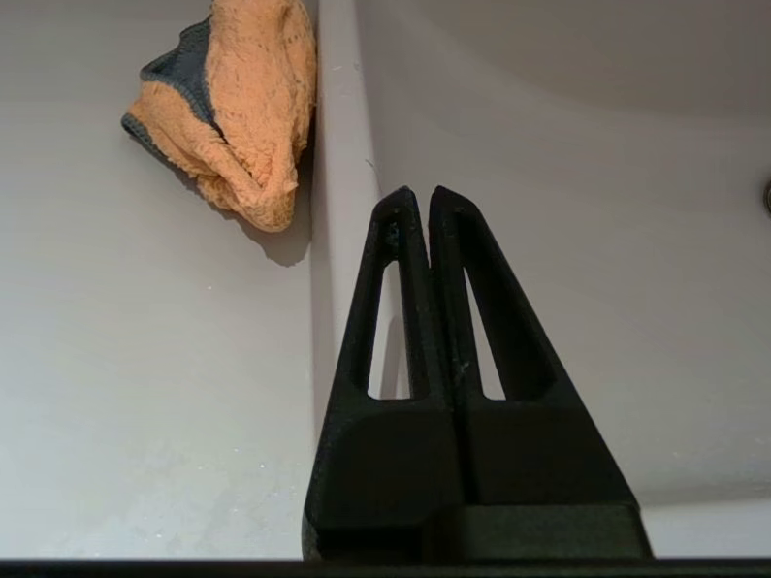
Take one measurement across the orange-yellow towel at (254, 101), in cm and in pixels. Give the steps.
Real size ≈ 7.4 cm
Edges: (188, 179), (313, 33)
Apparent size = √((313 − 188)² + (179 − 33)²) = 192 px
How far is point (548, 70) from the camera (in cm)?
39.7
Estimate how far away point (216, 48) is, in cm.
22.5
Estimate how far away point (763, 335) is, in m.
0.282
